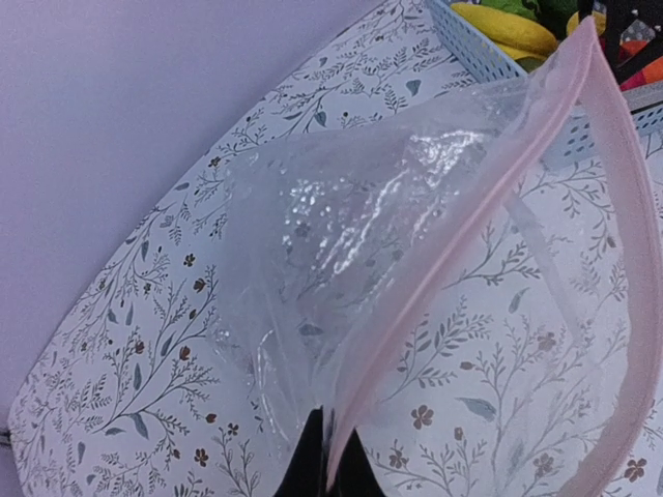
How far is the spot at pixel (582,414) located from the spot at pixel (258,349)?
A: 12.7 cm B: 55.0 cm C: 6.1 cm D: 26.5 cm
D
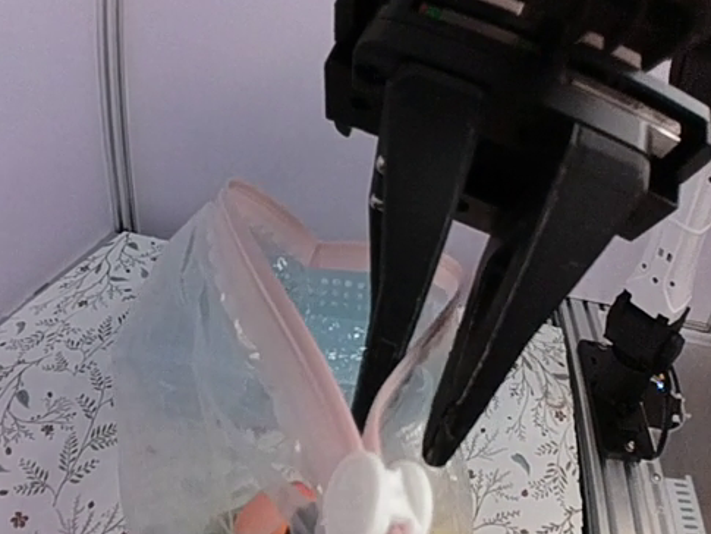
How far is the spot at pixel (428,454) located from the spot at pixel (88,138)?
A: 76.1 cm B: 33.1 cm C: 50.2 cm D: 115.3 cm
A
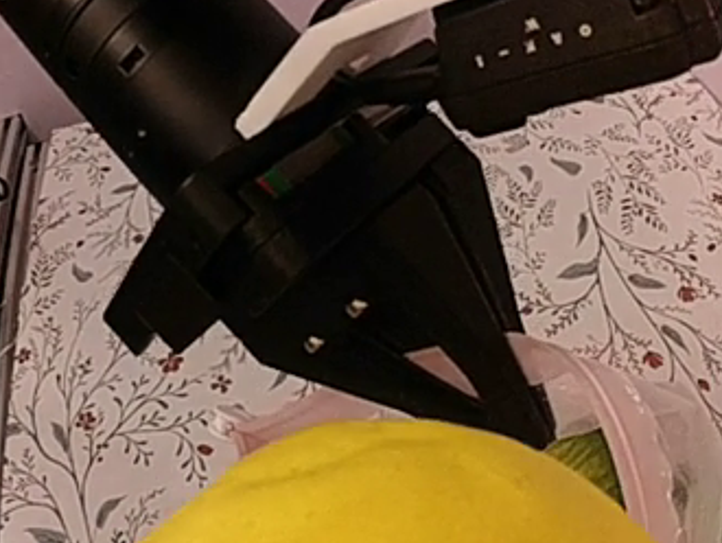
How far is the spot at pixel (414,1) located from the spot at pixel (303,316)?
A: 5.8 cm B: 8.3 cm
B
